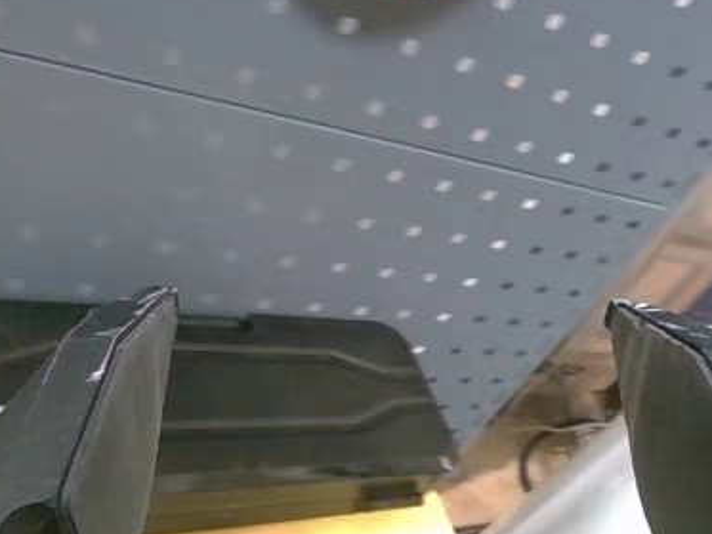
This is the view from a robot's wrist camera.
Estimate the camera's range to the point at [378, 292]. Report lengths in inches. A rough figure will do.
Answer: It's about 13 inches away.
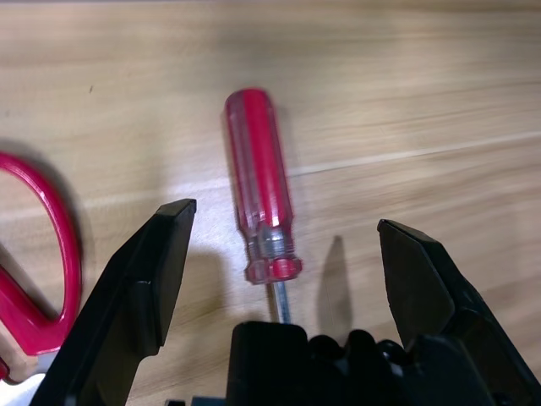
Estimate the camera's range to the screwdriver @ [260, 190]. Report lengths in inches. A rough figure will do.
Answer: It's about 5 inches away.
